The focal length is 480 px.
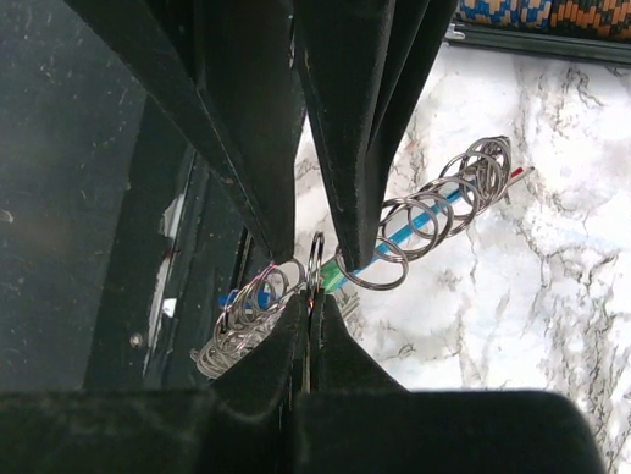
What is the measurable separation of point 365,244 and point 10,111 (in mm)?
503

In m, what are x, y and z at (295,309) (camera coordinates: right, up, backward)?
(-0.005, -0.020, -0.132)

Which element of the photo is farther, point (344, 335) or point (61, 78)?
point (61, 78)

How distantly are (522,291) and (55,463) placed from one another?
1.136 feet

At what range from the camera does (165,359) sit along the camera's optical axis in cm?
41.7

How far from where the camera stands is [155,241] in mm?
427

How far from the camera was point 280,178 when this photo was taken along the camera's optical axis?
133mm

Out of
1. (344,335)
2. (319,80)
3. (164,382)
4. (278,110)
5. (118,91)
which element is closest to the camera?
(319,80)

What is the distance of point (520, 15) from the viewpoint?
0.32 meters

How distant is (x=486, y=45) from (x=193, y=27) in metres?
0.31

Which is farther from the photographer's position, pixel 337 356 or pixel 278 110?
pixel 278 110

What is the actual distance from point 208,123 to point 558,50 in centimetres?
30.8

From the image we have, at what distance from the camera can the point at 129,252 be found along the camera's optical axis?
1.424 ft

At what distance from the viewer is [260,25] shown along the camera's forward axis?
0.12 metres

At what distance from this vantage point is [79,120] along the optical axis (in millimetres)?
465

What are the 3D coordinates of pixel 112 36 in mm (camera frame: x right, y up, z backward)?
(-36, 36, -87)

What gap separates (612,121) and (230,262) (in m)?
0.31

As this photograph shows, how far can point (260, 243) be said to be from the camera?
131mm

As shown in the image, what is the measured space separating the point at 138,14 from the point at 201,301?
349 mm

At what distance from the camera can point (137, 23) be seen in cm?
8.3

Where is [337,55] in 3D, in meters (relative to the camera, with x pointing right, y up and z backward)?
(0.004, 0.031, -0.081)

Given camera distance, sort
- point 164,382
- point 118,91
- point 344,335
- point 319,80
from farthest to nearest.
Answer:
point 118,91 → point 164,382 → point 344,335 → point 319,80

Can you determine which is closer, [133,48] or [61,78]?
[133,48]
